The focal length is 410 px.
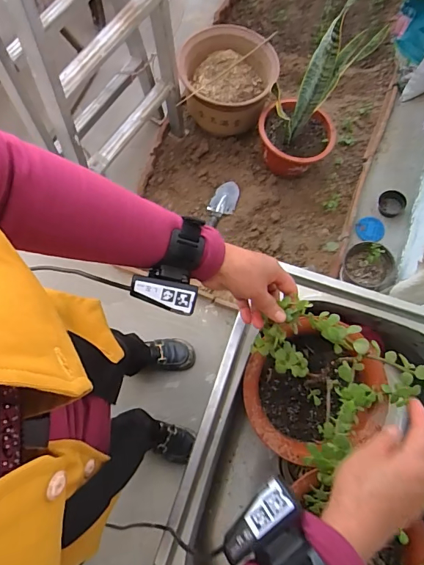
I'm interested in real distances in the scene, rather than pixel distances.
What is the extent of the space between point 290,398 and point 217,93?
1.223 metres

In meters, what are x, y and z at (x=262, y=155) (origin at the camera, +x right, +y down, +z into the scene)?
(0.184, -0.456, 1.465)

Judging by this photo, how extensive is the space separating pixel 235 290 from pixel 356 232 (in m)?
1.149

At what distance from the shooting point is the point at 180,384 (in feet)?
4.213

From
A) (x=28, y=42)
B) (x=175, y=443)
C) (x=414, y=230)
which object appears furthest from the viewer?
(x=414, y=230)

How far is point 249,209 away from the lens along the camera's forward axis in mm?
1433

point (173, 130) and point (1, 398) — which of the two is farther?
point (173, 130)

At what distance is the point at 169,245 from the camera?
0.405 metres

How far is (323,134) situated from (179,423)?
1086 millimetres

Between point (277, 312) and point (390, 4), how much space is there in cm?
213.0

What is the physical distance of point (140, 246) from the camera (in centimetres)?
40.2

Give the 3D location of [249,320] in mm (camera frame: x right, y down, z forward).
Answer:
(48, 48, 526)

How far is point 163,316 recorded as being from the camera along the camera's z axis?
1364 millimetres

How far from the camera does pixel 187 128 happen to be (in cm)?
152.2

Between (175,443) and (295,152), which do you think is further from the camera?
(295,152)

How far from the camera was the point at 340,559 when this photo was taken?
0.994 feet

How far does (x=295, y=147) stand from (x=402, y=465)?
124.6 centimetres

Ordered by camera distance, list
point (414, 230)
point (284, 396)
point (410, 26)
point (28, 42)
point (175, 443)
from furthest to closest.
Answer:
1. point (410, 26)
2. point (414, 230)
3. point (175, 443)
4. point (28, 42)
5. point (284, 396)

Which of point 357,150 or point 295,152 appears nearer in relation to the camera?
point 295,152

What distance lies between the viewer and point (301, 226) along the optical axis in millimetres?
1475

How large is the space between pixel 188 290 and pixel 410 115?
5.361 ft

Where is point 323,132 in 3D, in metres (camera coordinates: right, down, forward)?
(0.398, -0.538, 1.452)

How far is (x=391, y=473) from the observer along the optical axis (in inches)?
13.17
